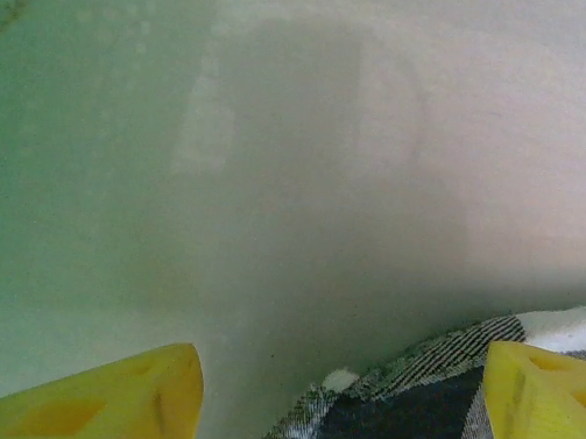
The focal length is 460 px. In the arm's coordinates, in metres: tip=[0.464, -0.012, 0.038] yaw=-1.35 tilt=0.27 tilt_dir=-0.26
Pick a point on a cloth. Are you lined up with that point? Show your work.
Cloth: pixel (412, 417)
Spot straight below the gripper: (334, 328)
Error right in the image ≈ 0.017 m
Error up in the image ≈ -0.019 m
Image right, in the arm's axes = (cos(yaw), sin(yaw)) = (cos(-1.35), sin(-1.35)) = (0.219, -0.976)
Image up, in the arm's axes = (-sin(yaw), cos(yaw)) = (0.976, 0.219)
Move = error right × image right + error up × image up = 0.017 × (0.219, -0.976) + (-0.019) × (0.976, 0.219) = (-0.015, -0.021) m
Target = tip + move = (0.464, -0.012) + (-0.015, -0.021) = (0.449, -0.033) m
Length of the move = √((-0.015)² + (-0.021)²) = 0.026 m
Lined up (within 0.02 m)? 0.026 ≥ 0.02, so no
